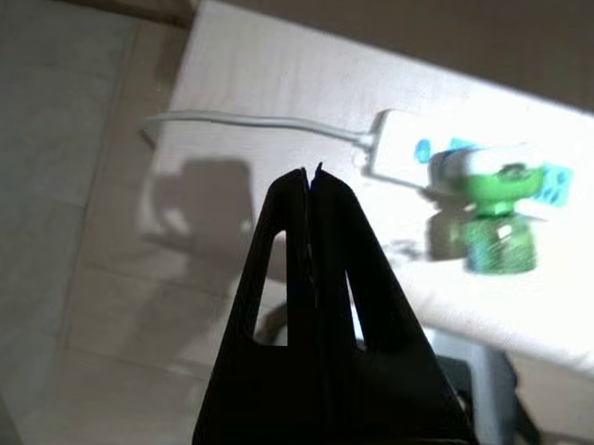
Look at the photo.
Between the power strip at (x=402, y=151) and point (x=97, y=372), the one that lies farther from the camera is point (x=97, y=372).
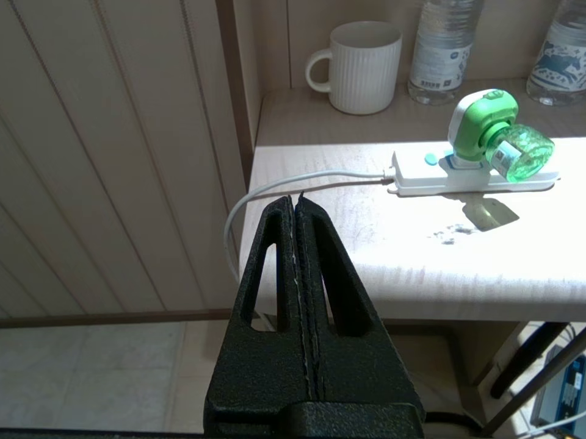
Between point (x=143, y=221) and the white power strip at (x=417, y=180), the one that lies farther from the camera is point (x=143, y=221).
